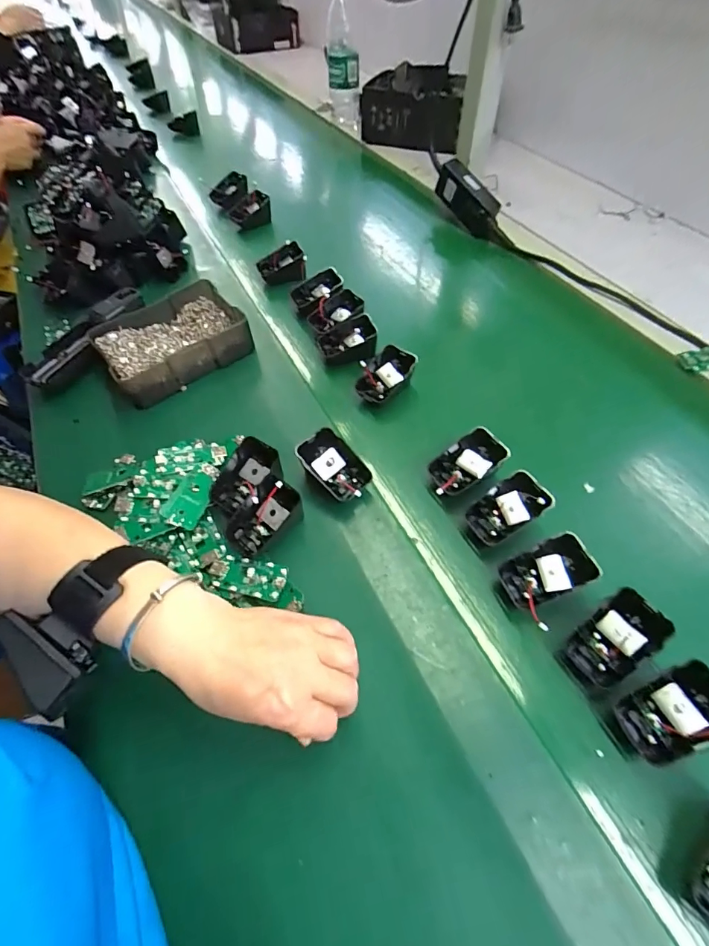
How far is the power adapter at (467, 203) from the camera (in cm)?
70.4
